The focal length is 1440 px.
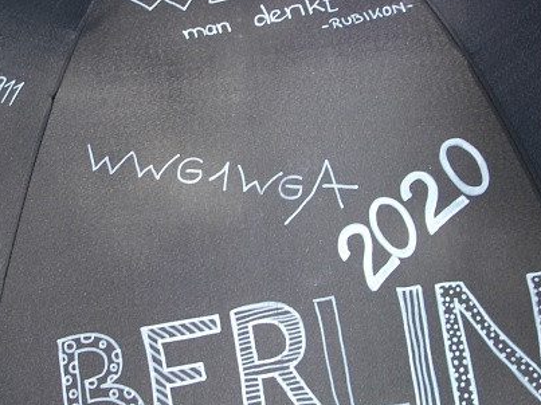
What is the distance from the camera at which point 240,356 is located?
189cm

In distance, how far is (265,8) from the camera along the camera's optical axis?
2.04 meters

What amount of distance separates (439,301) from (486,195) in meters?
0.16

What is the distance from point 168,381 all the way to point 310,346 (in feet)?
0.63

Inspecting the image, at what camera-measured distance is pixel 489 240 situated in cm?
194

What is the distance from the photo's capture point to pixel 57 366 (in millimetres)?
1936

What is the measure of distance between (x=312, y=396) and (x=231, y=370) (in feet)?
0.36

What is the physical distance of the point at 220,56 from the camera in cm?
200

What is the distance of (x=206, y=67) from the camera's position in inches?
78.7

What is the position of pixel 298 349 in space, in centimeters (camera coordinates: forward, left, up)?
(189, -4, -19)

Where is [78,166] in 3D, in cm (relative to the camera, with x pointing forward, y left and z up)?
(199, 27, 5)

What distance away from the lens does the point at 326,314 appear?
1900 millimetres

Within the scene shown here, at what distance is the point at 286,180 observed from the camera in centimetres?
195

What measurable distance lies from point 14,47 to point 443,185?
2.15 feet

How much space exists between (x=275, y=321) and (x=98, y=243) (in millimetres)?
269

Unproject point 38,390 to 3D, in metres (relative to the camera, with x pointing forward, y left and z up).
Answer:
(1.93, 0.31, -0.25)

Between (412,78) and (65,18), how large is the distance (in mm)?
508

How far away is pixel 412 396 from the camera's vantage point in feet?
6.17
